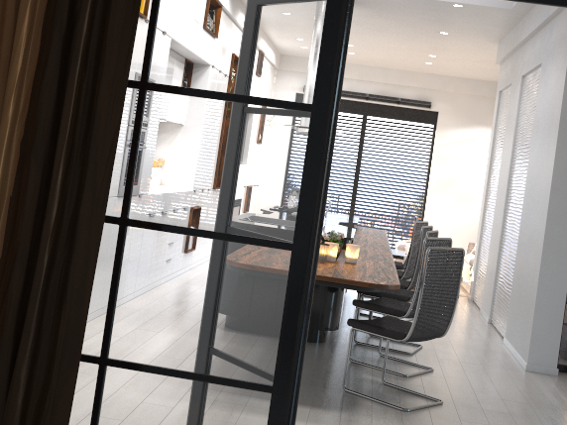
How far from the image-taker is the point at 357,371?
637cm

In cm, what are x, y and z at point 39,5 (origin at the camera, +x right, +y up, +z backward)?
(-85, 72, -301)

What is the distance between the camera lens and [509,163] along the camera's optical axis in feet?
31.4

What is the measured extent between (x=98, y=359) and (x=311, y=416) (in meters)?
2.05

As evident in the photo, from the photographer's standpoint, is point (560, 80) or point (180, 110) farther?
point (560, 80)

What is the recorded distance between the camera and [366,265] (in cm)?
603

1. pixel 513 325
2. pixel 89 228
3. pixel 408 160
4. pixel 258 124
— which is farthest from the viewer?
pixel 408 160

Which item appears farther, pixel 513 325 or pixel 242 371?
pixel 513 325

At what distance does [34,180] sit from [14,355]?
59cm

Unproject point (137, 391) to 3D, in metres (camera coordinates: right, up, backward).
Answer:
(-0.54, -0.66, -3.32)

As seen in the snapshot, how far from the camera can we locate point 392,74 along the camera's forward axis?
15.5 metres

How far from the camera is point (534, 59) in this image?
345 inches

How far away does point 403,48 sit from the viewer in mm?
12877

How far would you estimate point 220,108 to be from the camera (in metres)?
3.24

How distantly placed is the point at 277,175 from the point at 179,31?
0.65 m

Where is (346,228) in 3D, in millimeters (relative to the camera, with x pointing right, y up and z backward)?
(584, -143, -8189)

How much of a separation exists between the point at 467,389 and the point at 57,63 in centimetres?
430

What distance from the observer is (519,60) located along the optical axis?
383 inches

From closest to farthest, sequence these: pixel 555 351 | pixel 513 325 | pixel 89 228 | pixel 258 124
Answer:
pixel 89 228 < pixel 258 124 < pixel 555 351 < pixel 513 325

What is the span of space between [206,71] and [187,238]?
622 mm

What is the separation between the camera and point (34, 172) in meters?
2.98

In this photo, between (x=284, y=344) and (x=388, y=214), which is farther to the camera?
(x=388, y=214)

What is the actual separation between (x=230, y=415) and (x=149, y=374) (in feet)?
1.10
